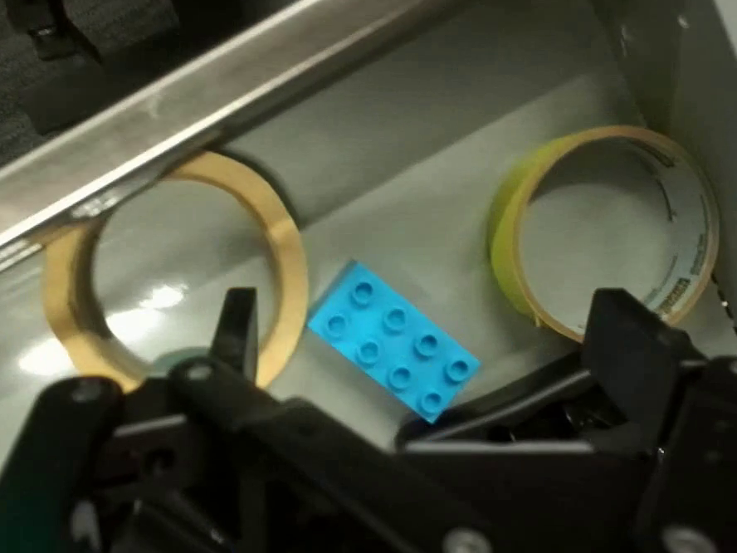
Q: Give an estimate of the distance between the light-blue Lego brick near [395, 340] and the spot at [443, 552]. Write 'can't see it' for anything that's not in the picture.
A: As the crow flies, the light-blue Lego brick near [395, 340] to the spot at [443, 552] is 16.9 centimeters.
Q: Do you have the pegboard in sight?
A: no
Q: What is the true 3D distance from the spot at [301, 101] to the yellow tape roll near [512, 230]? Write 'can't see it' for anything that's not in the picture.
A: The distance from the spot at [301, 101] to the yellow tape roll near [512, 230] is 9.5 centimeters.
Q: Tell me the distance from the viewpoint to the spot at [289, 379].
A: The camera sees the spot at [289, 379] at a depth of 25.3 centimeters.
